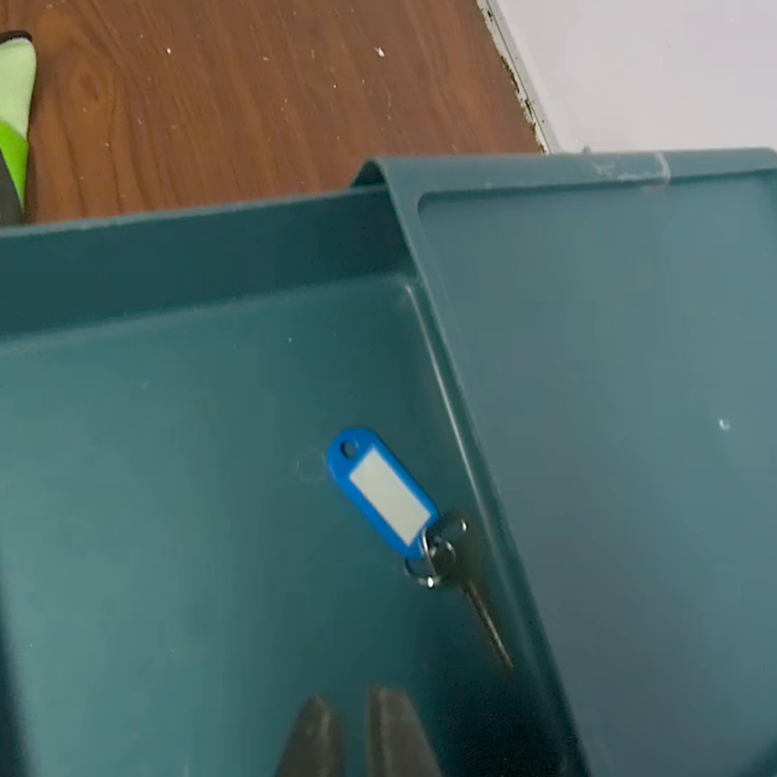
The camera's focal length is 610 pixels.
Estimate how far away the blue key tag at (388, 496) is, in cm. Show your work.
Physical span: about 4.3 cm
Edge pixels: (337, 436), (424, 538)
Apparent span = sqrt((424 - 337)^2 + (538 - 436)^2) = 134 px
Depth = focal length * physical span / apparent span = 610 * 4.3 / 134 = 19.6 cm
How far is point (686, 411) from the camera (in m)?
0.209
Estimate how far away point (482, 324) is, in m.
0.181
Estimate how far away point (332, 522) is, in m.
0.203
